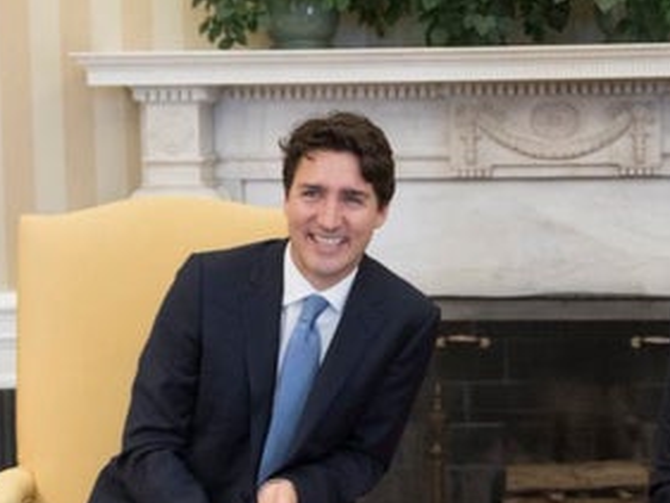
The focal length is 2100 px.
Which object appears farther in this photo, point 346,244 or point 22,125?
point 22,125

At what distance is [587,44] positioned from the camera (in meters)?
5.50

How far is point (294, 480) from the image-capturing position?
3.62 m

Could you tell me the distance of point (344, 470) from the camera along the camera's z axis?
145 inches

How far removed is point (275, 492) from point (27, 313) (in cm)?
73

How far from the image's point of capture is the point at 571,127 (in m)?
5.54

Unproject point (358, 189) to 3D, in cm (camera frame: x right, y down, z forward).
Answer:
(4, -11, 367)

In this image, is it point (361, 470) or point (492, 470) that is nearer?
point (361, 470)

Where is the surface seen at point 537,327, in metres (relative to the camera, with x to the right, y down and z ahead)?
(0.53, 0.20, 5.45)

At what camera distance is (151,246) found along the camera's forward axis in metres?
4.06

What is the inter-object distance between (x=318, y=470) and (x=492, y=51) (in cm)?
199

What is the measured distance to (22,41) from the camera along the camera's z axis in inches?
231

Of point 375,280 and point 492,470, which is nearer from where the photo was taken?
point 375,280

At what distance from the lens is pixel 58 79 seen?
5.89m

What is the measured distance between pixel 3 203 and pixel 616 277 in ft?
5.61

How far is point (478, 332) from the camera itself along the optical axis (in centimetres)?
547

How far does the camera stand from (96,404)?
399 cm

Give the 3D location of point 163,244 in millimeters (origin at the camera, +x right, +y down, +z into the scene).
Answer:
(-328, -13, 4054)

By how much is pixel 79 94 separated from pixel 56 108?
77 mm

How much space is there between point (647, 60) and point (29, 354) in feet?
6.62

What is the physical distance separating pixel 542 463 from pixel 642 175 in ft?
2.66
